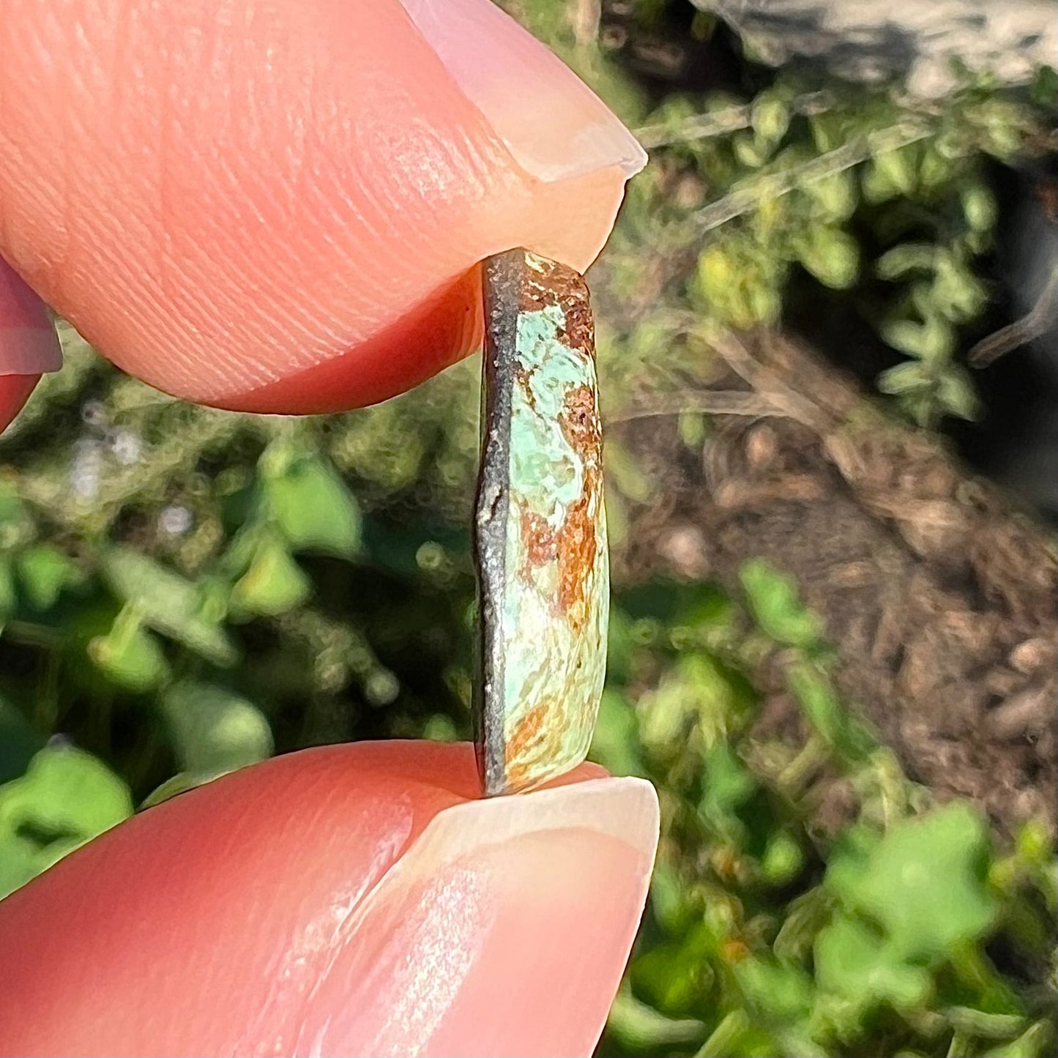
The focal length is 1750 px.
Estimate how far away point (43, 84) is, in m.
0.154
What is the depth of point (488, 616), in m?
0.128
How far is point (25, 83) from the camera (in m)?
0.154
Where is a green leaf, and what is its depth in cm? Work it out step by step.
Pixel: (915, 882)
Endpoints: (848, 906), (985, 865)
Span in the image = √((985 - 848)² + (906 - 865)²) = 143 px
Real span ≈ 1.7 cm
Depth = focal length × real span / span in the image = 1750 × 1.7 / 143 = 20.8 cm
